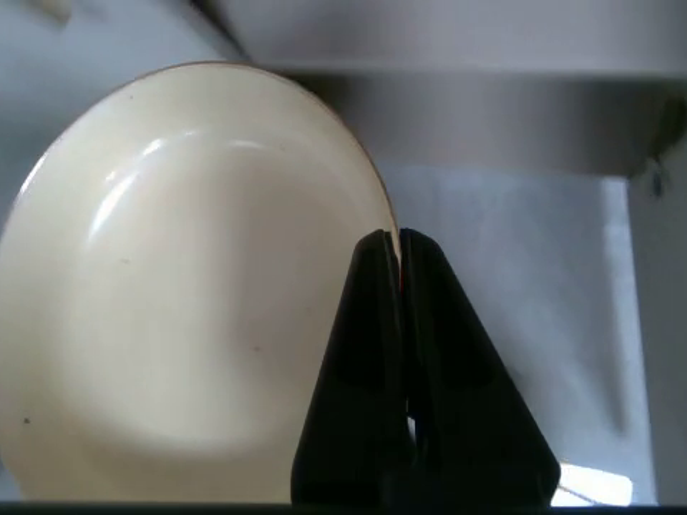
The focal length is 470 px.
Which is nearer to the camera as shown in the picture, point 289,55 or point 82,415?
point 82,415

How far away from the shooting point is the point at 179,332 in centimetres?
16.2

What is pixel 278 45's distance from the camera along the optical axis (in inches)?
16.87

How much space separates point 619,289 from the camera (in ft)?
2.270

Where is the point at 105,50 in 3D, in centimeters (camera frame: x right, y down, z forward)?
(-19.6, -17.0, 39.1)

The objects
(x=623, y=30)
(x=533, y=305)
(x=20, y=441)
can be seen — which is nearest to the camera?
(x=20, y=441)

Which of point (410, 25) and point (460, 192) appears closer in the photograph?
point (410, 25)

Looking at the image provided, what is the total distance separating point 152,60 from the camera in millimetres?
398

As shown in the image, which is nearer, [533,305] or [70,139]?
[70,139]

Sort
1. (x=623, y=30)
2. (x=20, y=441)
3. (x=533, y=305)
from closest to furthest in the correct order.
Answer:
(x=20, y=441) < (x=623, y=30) < (x=533, y=305)

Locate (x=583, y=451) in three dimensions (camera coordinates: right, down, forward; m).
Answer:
(0.358, 0.290, 0.686)

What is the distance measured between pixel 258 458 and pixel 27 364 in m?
0.080

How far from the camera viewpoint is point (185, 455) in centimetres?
15.2

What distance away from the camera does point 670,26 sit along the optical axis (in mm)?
330

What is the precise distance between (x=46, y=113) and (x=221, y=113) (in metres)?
0.575

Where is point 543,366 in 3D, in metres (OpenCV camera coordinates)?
(0.309, 0.170, 0.715)

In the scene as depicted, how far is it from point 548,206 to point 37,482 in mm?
740

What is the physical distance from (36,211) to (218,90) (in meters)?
0.072

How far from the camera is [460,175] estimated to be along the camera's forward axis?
0.778m

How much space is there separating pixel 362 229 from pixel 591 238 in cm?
68.4

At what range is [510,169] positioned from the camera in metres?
0.635

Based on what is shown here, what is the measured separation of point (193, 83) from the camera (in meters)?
0.148

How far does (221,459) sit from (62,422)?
0.170 feet
